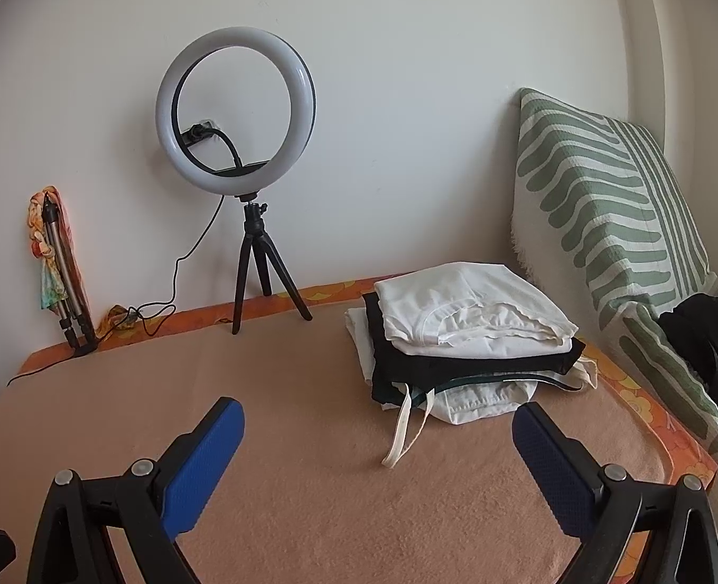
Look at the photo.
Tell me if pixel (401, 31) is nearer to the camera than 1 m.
Yes
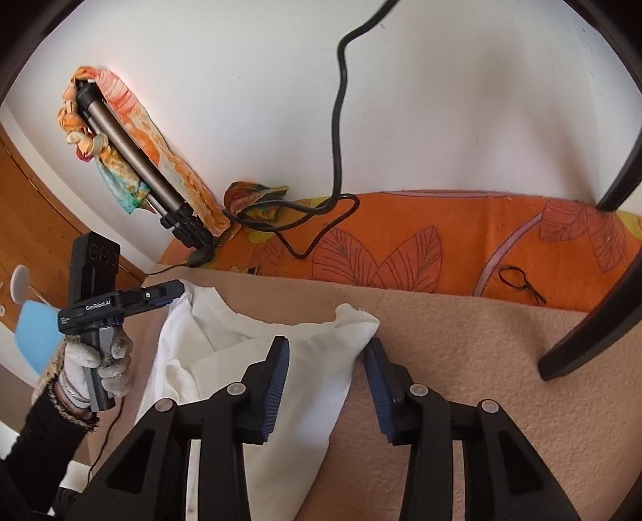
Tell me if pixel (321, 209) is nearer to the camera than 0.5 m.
Yes
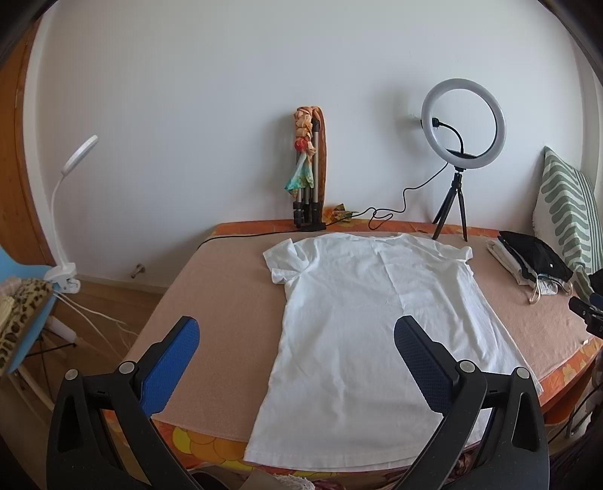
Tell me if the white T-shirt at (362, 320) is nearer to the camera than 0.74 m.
Yes
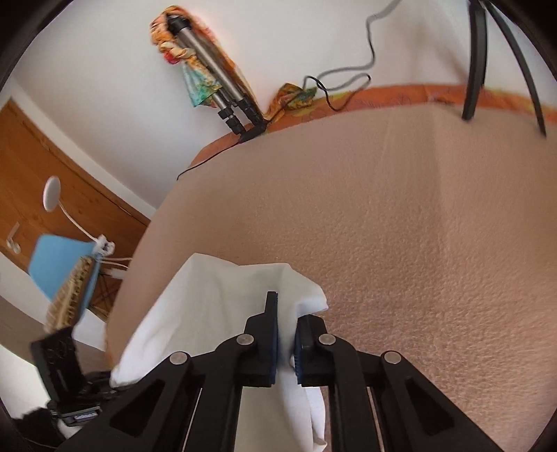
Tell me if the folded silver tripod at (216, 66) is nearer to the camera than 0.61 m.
Yes
